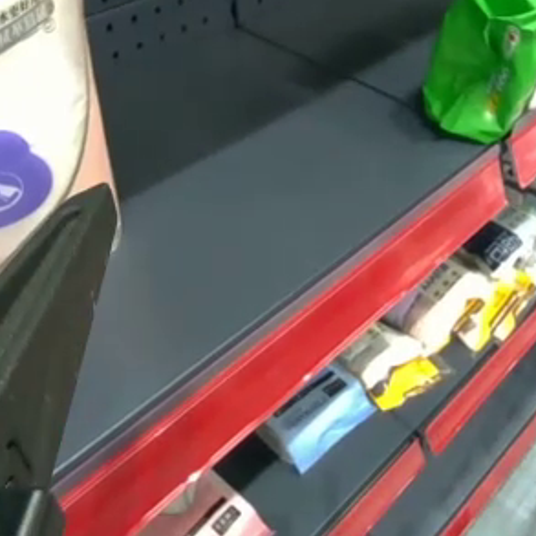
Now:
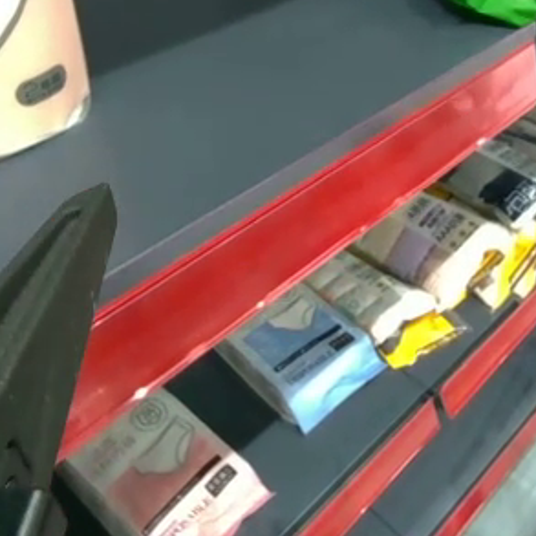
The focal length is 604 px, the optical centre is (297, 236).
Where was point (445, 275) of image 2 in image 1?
[430, 322]
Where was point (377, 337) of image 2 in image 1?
[368, 382]
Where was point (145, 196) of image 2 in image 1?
[173, 330]
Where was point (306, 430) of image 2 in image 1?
[302, 470]
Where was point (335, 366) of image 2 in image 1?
[329, 411]
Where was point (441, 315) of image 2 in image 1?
[427, 359]
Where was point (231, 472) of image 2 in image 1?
[235, 513]
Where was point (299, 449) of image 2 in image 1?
[296, 487]
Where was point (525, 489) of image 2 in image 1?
[511, 508]
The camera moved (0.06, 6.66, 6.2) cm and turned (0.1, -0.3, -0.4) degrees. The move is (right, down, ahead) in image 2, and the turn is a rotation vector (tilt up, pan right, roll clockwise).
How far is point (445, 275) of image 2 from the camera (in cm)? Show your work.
Same point in image 1: (430, 322)
Lens distortion: small
Without the rotation = (430, 322) rotated by (-0.1, 0.3, 0.4) degrees = (433, 324)
Disparity in y = 324 - 275 = 49 px
Pixels from centre = 324 - 236 = 88 px
Depth = (focal length * move down - pixels from centre * move ahead) / disparity = (604 * 6.66 - 88 * 6.2) / 49 = (4022.64 - 545.6) / 49 = 3477.04 / 49 = 71.0 cm
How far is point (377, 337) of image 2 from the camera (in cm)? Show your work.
Same point in image 1: (368, 382)
Lens distortion: small
Without the rotation = (368, 382) rotated by (-0.1, 0.3, 0.4) degrees = (370, 384)
Disparity in y = 384 - 337 = 47 px
Pixels from centre = 384 - 236 = 148 px
Depth = (focal length * move down - pixels from centre * move ahead) / disparity = (604 * 6.66 - 148 * 6.2) / 47 = (4022.64 - 917.6) / 47 = 3105.04 / 47 = 66.1 cm
